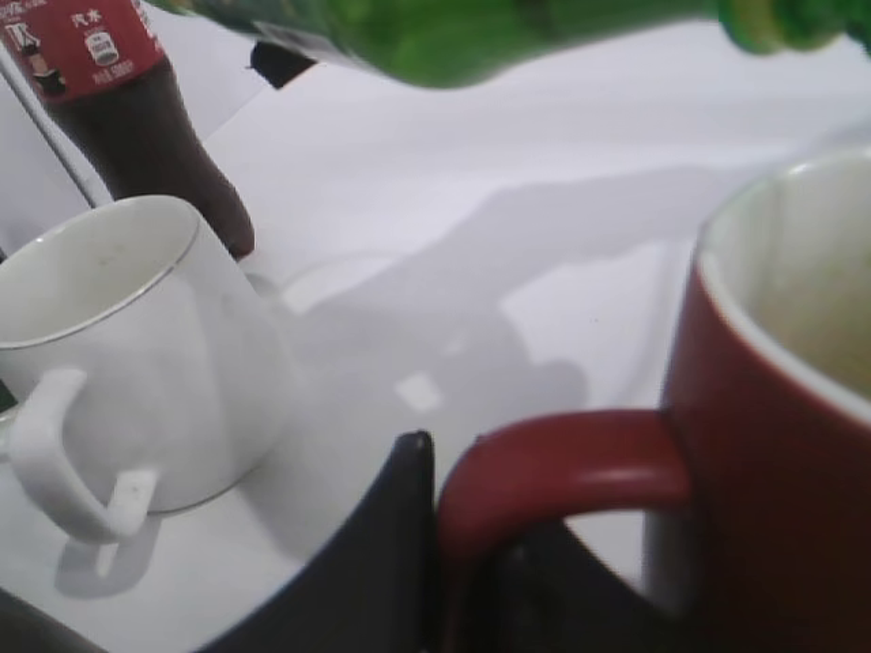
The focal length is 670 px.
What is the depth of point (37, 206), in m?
0.416
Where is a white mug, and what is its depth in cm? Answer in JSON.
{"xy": [146, 359], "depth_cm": 21.6}
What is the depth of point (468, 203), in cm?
36.4
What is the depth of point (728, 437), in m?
0.068
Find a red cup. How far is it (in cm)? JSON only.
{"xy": [754, 449], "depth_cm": 6.5}
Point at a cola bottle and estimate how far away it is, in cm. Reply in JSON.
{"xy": [91, 57], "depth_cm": 28.7}
